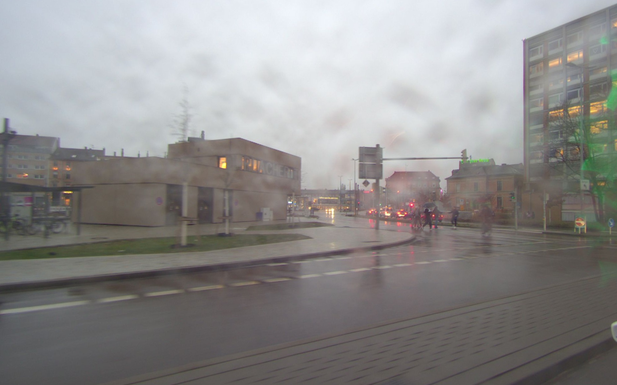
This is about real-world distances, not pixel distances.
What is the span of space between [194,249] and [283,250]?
2.98 m

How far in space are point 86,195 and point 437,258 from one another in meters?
25.8

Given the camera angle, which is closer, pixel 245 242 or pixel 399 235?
pixel 245 242

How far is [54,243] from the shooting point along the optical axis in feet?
44.8

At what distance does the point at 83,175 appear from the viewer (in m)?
24.9

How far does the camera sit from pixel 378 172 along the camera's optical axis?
82.4 feet

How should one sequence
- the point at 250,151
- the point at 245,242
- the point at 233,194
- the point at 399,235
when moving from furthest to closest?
1. the point at 250,151
2. the point at 233,194
3. the point at 399,235
4. the point at 245,242

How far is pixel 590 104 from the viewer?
8910 mm

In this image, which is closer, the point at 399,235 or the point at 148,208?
the point at 399,235

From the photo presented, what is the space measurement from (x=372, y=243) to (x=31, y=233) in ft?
54.4

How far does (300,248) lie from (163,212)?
15.6m

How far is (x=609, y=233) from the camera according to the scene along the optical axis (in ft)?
71.2

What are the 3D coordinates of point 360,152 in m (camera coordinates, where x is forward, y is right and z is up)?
(25.01, 3.97, 2.94)

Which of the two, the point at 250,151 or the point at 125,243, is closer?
the point at 125,243

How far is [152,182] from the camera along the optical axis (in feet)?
72.0

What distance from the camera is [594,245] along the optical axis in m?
22.2

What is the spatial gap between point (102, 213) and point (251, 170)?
13.0 m

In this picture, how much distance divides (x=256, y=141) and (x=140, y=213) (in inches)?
537

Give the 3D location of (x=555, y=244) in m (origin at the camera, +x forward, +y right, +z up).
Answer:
(23.50, 17.79, -3.62)

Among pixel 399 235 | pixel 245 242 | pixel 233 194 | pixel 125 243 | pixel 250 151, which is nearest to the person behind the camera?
pixel 245 242

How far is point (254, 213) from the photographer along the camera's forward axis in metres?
32.5

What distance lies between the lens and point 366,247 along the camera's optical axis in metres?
11.9

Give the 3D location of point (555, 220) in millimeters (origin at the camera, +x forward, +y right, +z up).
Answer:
(23566, 17891, -1926)
